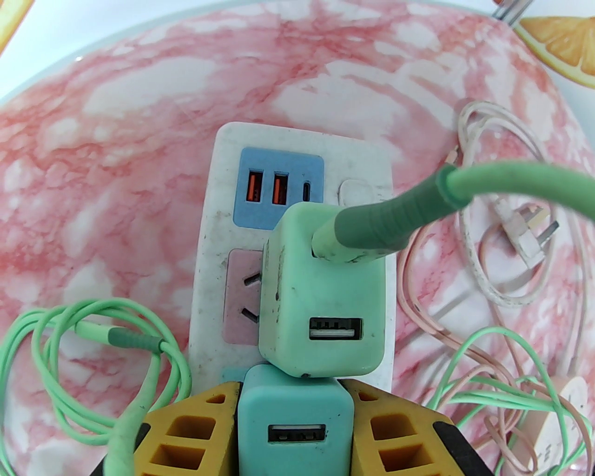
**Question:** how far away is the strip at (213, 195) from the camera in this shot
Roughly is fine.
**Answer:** From where the picture was taken, the strip at (213, 195) is about 0.11 meters away.

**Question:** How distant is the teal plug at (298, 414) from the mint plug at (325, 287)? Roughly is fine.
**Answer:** A straight line from the mint plug at (325, 287) to the teal plug at (298, 414) would be 0.03 meters long.

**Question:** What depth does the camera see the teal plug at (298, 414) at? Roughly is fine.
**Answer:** The z-distance from the camera to the teal plug at (298, 414) is 0.06 meters.

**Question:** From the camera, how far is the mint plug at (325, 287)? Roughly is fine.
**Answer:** The mint plug at (325, 287) lies at roughly 0.07 meters from the camera.

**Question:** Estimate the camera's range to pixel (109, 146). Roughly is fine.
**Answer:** The depth of pixel (109, 146) is 0.14 meters.

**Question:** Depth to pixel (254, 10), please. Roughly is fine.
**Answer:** The distance from the camera to pixel (254, 10) comes out to 0.19 meters.

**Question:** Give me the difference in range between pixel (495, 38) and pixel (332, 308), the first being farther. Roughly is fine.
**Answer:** With pixel (332, 308) set to zero depth, pixel (495, 38) sits at 0.20 meters.

